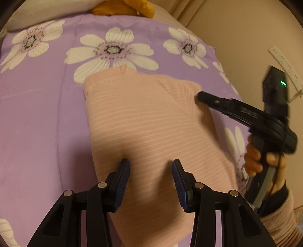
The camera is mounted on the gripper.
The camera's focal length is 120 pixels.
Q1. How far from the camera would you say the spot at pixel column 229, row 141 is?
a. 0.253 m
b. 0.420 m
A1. a.

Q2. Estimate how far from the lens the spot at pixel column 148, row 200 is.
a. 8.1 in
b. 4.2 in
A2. b.

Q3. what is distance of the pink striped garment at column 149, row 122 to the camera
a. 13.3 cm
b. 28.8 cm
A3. a.

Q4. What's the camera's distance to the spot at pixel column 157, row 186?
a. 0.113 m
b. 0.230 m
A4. a.

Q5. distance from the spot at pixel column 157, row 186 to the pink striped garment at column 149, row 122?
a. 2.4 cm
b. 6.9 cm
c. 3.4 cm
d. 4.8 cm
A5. b.

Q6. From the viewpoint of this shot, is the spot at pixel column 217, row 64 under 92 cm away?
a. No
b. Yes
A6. b.

